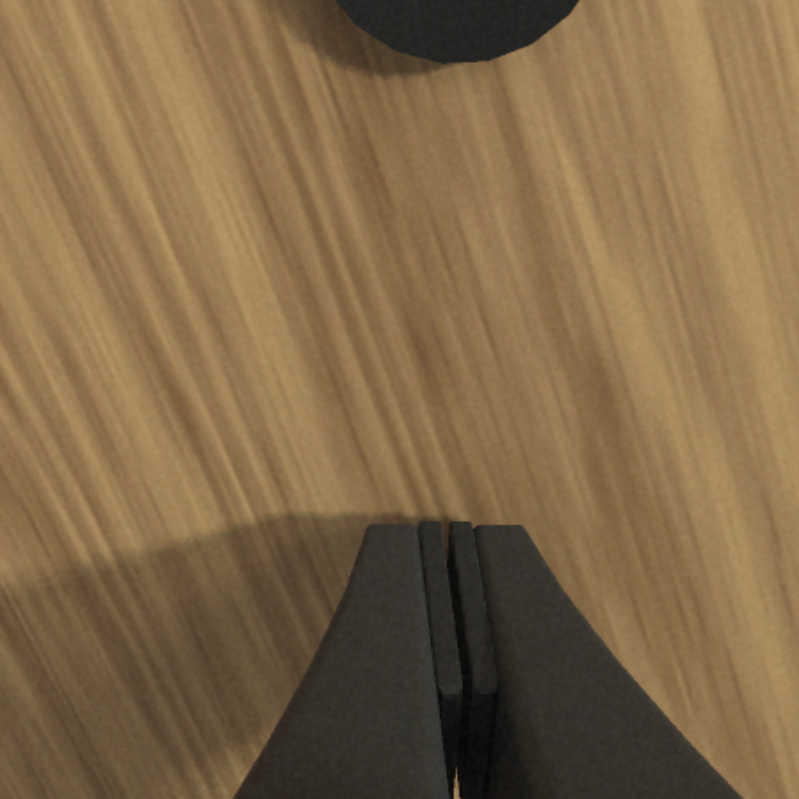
- For alignment with pixel (x=734, y=45), how much vertical motion in the tool frame does the gripper need?
- 0.044 m up.
- fingers -> pixel (x=48, y=719): lateral, vertical, depth?
- Move 0.037 m left, 0.024 m down and 0.006 m forward.
- how far sideways is pixel (x=734, y=45) from the tool tip
- Close to 0.018 m right.
- In the direction the fingers point, how far is pixel (x=734, y=45) ahead of the jaws?
- Something like 0.005 m.
